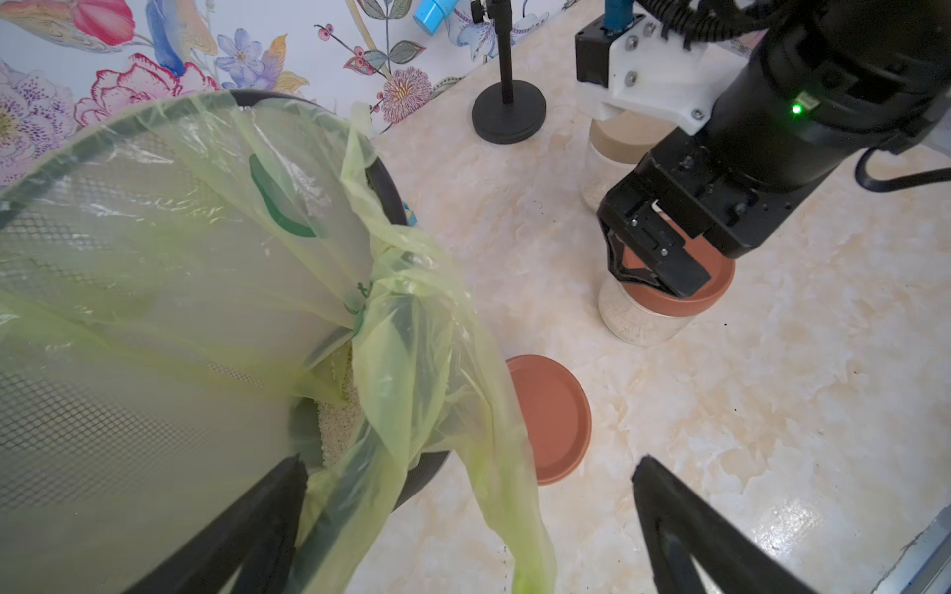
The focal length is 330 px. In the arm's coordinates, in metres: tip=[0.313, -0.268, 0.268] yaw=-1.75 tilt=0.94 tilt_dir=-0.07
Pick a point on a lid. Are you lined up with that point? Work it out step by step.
Lid: pixel (553, 401)
Spot straight below the gripper: (510, 469)
Gap right in the picture ≈ 0.037 m
Gap up in the picture ≈ 0.041 m
Picture right, in the arm's axes = (cos(yaw), sin(yaw)) = (cos(-1.75), sin(-1.75)) = (-0.178, -0.984)
Picture up, in the arm's axes = (-sin(yaw), cos(yaw)) = (0.984, -0.178)
Move = gap right * picture right + gap up * picture up = 0.037 * (-0.178, -0.984) + 0.041 * (0.984, -0.178) = (0.034, -0.044) m
Target = tip + move = (0.313, -0.268) + (0.034, -0.044) = (0.347, -0.312) m
Distance to move = sqrt(0.034^2 + (-0.044)^2) = 0.056 m
Lined up (within 0.02 m)? 0.056 >= 0.02, so no
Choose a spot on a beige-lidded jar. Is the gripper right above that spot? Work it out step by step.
Beige-lidded jar: pixel (619, 155)
Spot straight below the gripper: (510, 469)
Gap right in the picture ≈ 0.122 m
Gap up in the picture ≈ 0.253 m
Picture right, in the arm's axes = (cos(yaw), sin(yaw)) = (cos(-1.75), sin(-1.75)) = (-0.178, -0.984)
Picture up, in the arm's axes = (-sin(yaw), cos(yaw)) = (0.984, -0.178)
Move = gap right * picture right + gap up * picture up = 0.122 * (-0.178, -0.984) + 0.253 * (0.984, -0.178) = (0.227, -0.165) m
Target = tip + move = (0.313, -0.268) + (0.227, -0.165) = (0.540, -0.433) m
Distance to move = sqrt(0.227^2 + (-0.165)^2) = 0.281 m
Lined up (within 0.02 m)? 0.281 >= 0.02, so no
